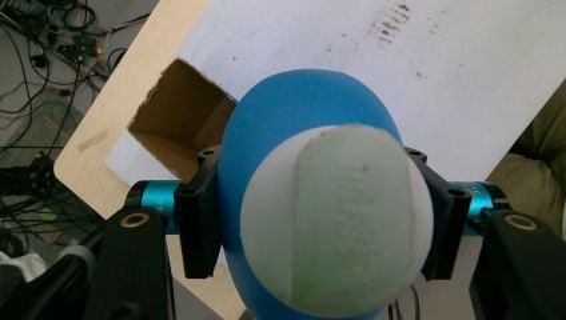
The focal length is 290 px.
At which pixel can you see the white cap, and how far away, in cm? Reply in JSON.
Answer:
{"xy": [341, 220], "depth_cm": 6.0}

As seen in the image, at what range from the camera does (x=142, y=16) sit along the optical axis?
1.190m

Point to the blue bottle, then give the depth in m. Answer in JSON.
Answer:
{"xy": [294, 120], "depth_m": 0.081}

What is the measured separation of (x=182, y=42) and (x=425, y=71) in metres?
0.377

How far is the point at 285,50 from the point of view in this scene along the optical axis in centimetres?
44.3

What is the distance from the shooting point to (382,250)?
61 mm

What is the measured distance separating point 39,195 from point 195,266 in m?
1.464

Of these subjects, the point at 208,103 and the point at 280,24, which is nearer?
the point at 208,103

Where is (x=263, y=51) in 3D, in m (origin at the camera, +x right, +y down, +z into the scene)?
(-0.028, -0.168, 0.448)

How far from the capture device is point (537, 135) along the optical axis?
523mm

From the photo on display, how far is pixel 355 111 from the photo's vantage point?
8.4cm

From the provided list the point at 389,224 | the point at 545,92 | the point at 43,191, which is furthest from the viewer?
the point at 43,191

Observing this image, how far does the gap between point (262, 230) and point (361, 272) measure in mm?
23

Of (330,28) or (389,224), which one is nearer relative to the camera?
(389,224)

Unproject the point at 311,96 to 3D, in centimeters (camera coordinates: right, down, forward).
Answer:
(0.9, -1.8, 8.5)

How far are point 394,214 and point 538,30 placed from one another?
504 mm

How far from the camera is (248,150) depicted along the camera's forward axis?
83 mm

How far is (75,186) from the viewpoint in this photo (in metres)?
0.504

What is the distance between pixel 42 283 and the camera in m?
0.064
